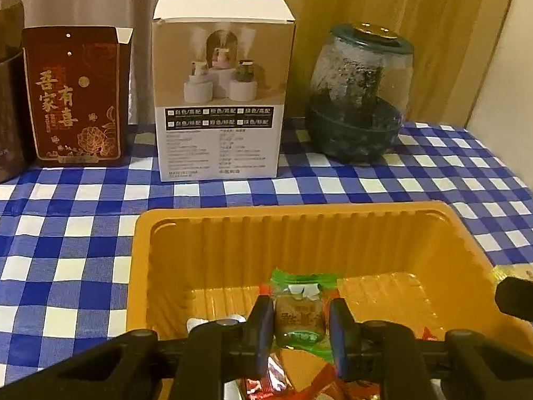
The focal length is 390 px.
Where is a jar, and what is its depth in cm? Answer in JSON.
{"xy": [359, 93], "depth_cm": 43.0}
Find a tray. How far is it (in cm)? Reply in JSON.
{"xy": [298, 220], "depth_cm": 31.0}
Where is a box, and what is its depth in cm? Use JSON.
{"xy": [222, 88], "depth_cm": 36.3}
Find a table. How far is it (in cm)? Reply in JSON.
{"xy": [24, 257], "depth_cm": 29.0}
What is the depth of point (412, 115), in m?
0.631
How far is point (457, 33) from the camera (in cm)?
54.8
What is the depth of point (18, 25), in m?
0.299
